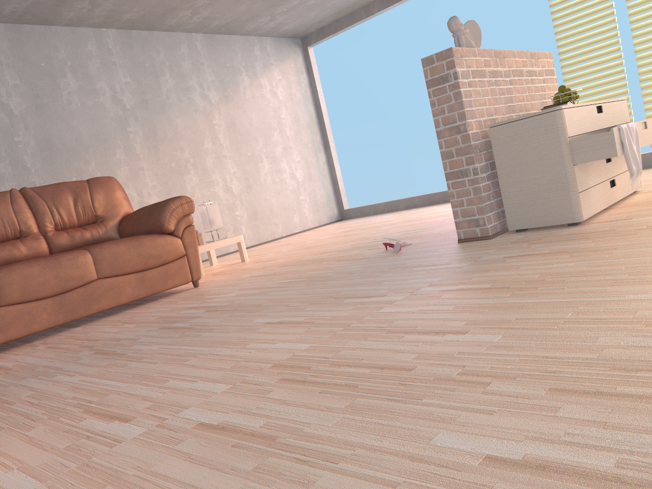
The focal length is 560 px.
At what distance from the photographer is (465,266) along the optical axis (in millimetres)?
2507

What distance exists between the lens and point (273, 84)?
704 cm

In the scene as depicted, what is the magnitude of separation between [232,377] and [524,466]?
0.99 m

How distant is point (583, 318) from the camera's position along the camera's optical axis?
4.78ft

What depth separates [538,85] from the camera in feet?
12.4

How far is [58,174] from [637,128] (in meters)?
4.55

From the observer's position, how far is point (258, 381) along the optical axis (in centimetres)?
156

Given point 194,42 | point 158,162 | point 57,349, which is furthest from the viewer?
point 194,42

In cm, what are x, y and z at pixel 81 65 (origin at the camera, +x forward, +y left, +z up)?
(530, 230, 168)

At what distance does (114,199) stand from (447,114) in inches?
103

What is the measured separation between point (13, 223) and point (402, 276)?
8.98ft

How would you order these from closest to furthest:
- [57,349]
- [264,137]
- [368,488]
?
[368,488], [57,349], [264,137]

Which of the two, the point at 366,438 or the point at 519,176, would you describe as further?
the point at 519,176

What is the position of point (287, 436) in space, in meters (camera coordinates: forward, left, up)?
(1.16, 0.08, -0.39)

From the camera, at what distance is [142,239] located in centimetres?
371

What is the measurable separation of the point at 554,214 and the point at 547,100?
1.28m

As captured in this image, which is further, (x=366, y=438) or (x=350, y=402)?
(x=350, y=402)

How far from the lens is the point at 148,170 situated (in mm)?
5697

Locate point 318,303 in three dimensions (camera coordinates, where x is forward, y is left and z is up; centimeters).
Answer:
(244, 3, -25)

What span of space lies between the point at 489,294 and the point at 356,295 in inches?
26.1

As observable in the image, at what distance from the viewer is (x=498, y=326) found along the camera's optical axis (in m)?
1.55

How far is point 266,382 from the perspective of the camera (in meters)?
1.53

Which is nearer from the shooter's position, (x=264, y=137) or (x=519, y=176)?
(x=519, y=176)
